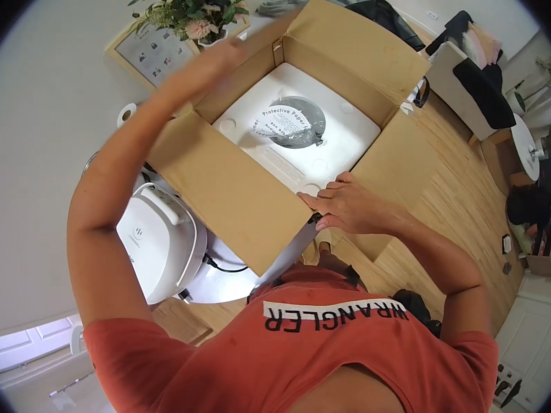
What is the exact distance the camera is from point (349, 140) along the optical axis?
0.424 m

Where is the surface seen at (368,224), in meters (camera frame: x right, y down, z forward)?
(0.120, 0.021, 0.252)

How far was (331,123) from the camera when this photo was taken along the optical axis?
431 millimetres

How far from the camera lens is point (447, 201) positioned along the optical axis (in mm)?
1187

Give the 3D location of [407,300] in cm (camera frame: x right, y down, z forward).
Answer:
(79.2, 55.0, 100.0)

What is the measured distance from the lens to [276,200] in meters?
0.314

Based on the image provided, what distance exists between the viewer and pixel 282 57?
17.59 inches

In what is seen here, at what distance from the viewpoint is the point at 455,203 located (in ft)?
3.888

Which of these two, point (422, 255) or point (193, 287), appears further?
point (193, 287)

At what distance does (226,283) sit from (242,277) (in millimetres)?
50

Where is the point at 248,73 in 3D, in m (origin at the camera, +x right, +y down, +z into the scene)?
(-0.062, -0.307, 0.413)

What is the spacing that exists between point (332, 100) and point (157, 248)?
0.497m

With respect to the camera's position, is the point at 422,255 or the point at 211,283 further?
the point at 211,283

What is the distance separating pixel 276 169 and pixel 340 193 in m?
0.176

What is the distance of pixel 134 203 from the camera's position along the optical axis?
0.388m

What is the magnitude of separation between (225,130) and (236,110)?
0.054 meters

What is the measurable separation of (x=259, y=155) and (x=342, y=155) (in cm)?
17.3

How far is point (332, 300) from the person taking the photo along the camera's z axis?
24.3 cm

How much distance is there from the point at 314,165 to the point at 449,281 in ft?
1.102

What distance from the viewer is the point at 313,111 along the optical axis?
501 millimetres
